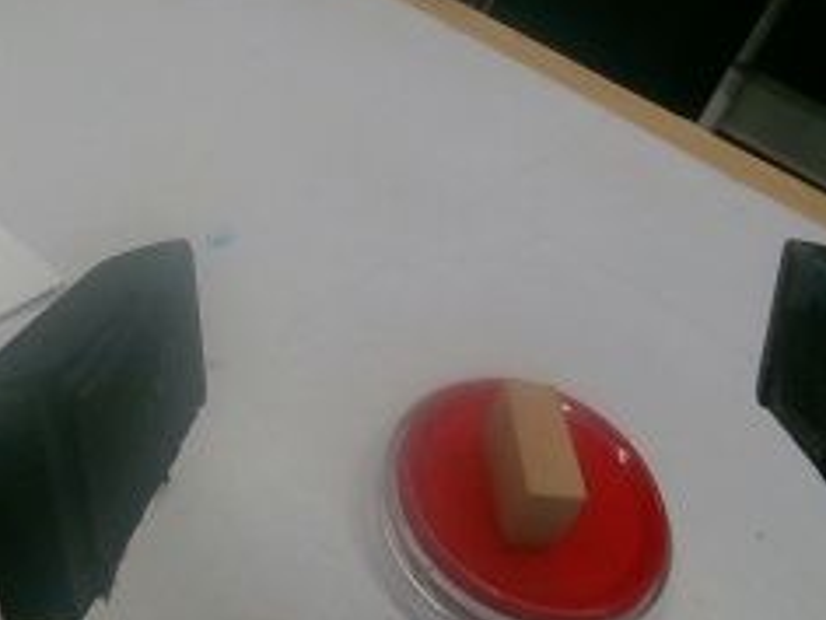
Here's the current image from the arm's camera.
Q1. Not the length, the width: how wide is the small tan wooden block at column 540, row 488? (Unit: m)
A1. 0.02 m

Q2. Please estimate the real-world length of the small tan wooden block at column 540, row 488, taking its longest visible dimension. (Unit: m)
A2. 0.04 m

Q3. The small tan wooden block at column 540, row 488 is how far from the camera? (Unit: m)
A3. 0.17 m

